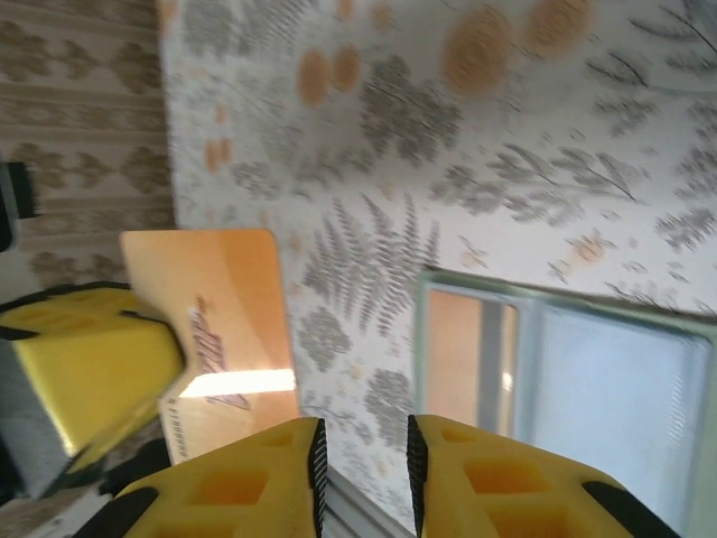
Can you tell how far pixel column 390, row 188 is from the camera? 27.8cm.
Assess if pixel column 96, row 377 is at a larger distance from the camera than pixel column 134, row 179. No.
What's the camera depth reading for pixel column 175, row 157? 59.2cm.
